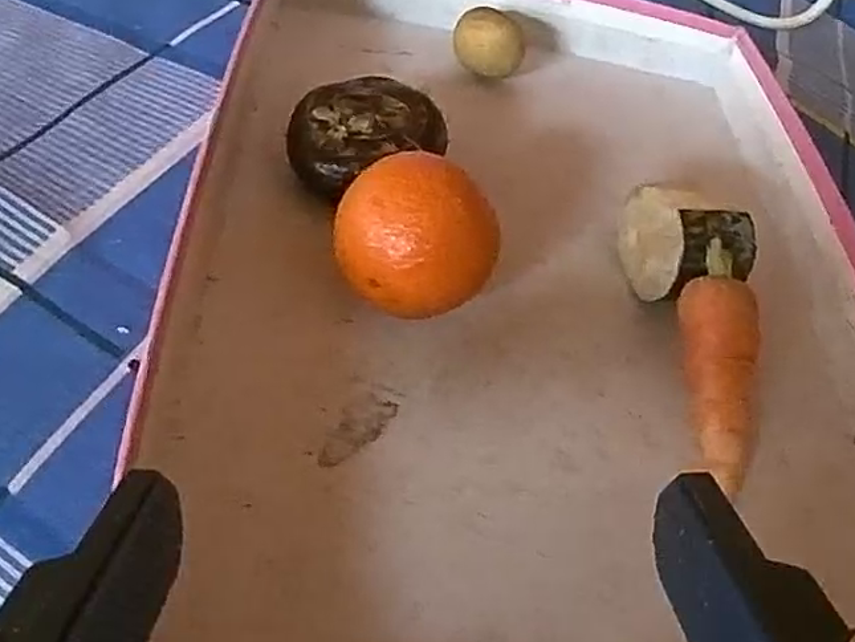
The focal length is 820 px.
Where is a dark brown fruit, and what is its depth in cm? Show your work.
Position in the image: (366, 131)
Opposite edges: (288, 163), (429, 98)
Size in pixels = sqrt((429 - 288)^2 + (163 - 98)^2) = 155 px
True size ≈ 4.4 cm
Depth = focal length * true size / size in pixels = 820 * 4.4 / 155 = 23.3 cm
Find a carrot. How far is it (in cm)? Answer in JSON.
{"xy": [724, 381], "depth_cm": 18.8}
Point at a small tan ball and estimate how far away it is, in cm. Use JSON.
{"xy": [489, 43], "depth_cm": 27.5}
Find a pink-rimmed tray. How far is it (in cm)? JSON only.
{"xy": [211, 189], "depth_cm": 19.9}
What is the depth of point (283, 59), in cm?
27.0
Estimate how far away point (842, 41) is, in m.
0.419
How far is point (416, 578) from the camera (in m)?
0.158
